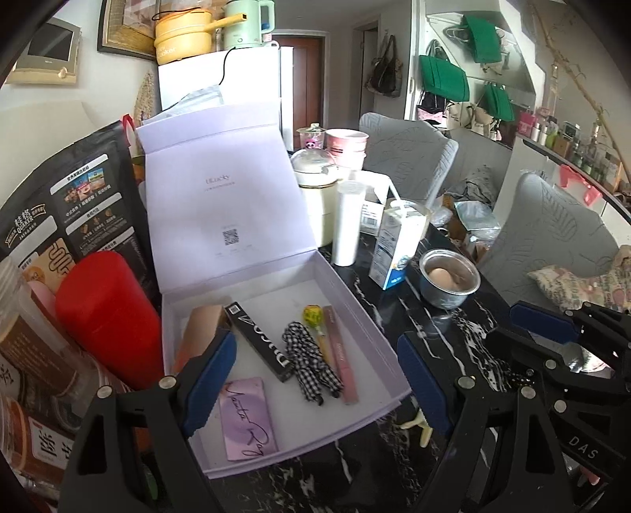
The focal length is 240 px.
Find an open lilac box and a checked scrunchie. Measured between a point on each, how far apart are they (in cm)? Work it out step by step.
Open lilac box: pixel (378, 335), depth: about 24.0 cm
Checked scrunchie: pixel (308, 360), depth: about 24.9 cm
Offset across the image: about 7.9 cm
Depth offset = 24.9 - 24.0 = 0.9 cm
Straight-line distance = sqrt(offset across the image^2 + depth offset^2) = sqrt(7.9^2 + 0.9^2) = 8.0 cm
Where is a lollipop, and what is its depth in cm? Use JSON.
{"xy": [310, 316], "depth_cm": 29.2}
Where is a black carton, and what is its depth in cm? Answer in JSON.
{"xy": [259, 342], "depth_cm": 25.9}
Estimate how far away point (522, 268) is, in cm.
41.2
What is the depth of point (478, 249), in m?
1.383
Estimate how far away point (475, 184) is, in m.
1.569
